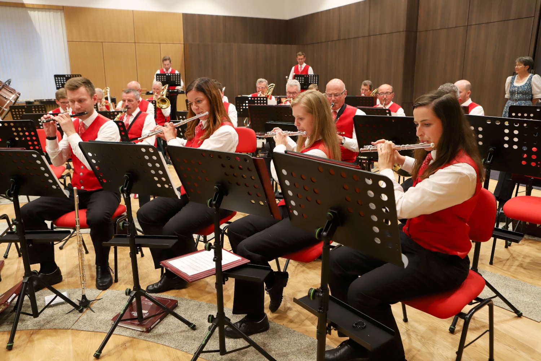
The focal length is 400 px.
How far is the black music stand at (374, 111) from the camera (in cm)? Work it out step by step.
Endpoints: (357, 107), (390, 110)
Actual size ≈ 35.4 cm
Size in the image = √((390 - 357)² + (110 - 107)²) = 33 px
Depth = focal length × actual size / size in the image = 400 × 35.4 / 33 = 429.1 cm
